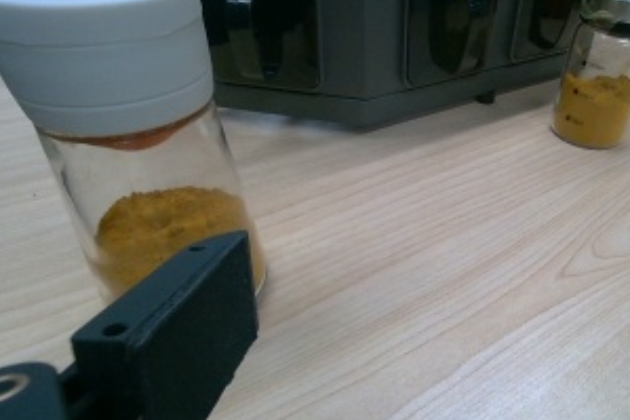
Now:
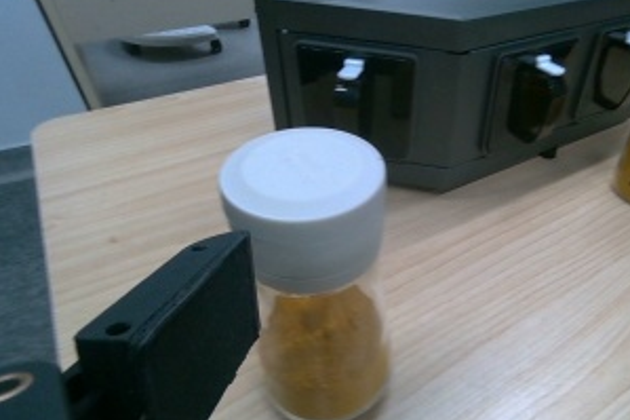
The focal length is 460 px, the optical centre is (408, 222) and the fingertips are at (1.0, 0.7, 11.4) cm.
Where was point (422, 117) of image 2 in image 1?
[329, 35]
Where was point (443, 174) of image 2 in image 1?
[360, 107]
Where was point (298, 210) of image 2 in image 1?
out of view
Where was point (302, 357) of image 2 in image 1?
[143, 255]
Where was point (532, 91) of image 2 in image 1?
[452, 11]
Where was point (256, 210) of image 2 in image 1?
out of view
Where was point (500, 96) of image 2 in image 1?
[416, 13]
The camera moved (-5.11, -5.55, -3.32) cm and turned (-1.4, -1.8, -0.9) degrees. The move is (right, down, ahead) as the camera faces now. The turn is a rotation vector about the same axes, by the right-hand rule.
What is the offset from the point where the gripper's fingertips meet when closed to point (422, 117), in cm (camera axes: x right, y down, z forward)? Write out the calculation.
Match in image 1: (329, 35)
Lens distortion: small
Corrected for the turn = (329, 35) rotated by (1.4, 1.8, 0.9) degrees = (346, 22)
Disparity in y = 22 - 117 = -95 px
Pixels from centre = 22 - 222 = -200 px
Depth = (focal length · move down - pixels from centre · move ahead) / disparity = (460 · (-5.55) - (-200) · (-3.32)) / (-95) = (-2553 - 664) / (-95) = -3217 / (-95) = 33.9 cm
Right of the camera = (x - centre x) · depth / focal length = (422 - 408) · 33.9 / 460 = 1.0 cm
Down from the camera = (y - centre y) · depth / focal length = (117 - 222) · 33.9 / 460 = -7.7 cm
From the fingertips = (right, down, depth) - fingertips = (1.0, -7.7, 33.9) - (1.0, 0.7, 11.4) = (0.0, -8.4, 22.5) cm
Between the fingers? no
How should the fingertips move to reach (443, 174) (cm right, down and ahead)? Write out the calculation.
Match in image 1: (360, 107)
Lens distortion: small
Corrected for the turn = (360, 107) rotated by (1.4, 1.8, 0.9) degrees = (376, 95)
Disparity in y = 95 - 174 = -79 px
Pixels from centre = 95 - 222 = -127 px
Depth = (focal length · move down - pixels from centre · move ahead) / disparity = (460 · (-5.55) - (-127) · (-3.32)) / (-79) = (-2553 - 421.64) / (-79) = -2974.64 / (-79) = 37.7 cm
Right of the camera = (x - centre x) · depth / focal length = (443 - 408) · 37.7 / 460 = 2.9 cm
Down from the camera = (y - centre y) · depth / focal length = (174 - 222) · 37.7 / 460 = -3.9 cm
From the fingertips = (right, down, depth) - fingertips = (2.9, -3.9, 37.7) - (1.0, 0.7, 11.4) = (1.9, -4.6, 26.3) cm
Between the fingers? no
